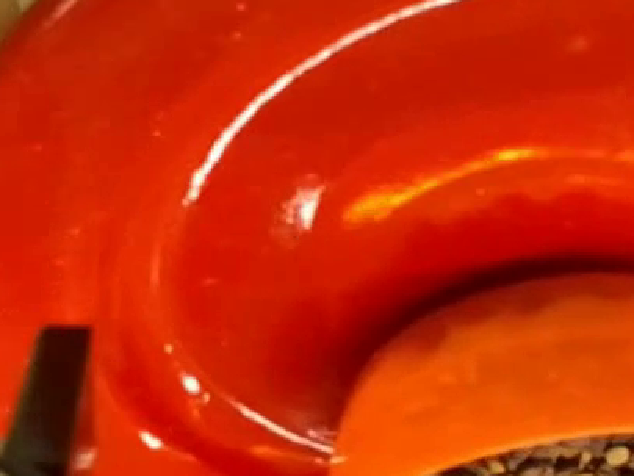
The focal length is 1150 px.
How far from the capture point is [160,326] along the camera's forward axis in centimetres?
25.4

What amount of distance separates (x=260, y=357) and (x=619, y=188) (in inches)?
3.46

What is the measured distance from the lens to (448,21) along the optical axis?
207mm

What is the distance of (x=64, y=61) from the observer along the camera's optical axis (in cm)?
18.7

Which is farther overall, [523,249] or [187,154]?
[523,249]

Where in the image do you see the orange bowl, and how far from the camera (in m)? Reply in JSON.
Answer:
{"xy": [545, 359], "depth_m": 0.233}

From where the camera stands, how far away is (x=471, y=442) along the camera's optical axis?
220 mm

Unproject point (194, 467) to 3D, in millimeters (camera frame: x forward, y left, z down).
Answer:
(279, 30, 56)

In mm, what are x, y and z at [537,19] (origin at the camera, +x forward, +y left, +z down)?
(208, -38, -38)

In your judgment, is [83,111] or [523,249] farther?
[523,249]

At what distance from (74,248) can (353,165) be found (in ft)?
0.190

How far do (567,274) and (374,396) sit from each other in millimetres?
50

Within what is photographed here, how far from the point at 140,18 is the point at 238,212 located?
0.203 feet

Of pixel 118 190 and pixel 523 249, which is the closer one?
pixel 118 190

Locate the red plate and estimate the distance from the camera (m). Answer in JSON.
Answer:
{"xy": [74, 138], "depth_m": 0.201}

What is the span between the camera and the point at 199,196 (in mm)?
233

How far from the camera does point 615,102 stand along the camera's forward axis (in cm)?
22.3

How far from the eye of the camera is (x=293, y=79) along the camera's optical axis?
214 mm

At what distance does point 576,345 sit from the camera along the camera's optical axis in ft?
0.774
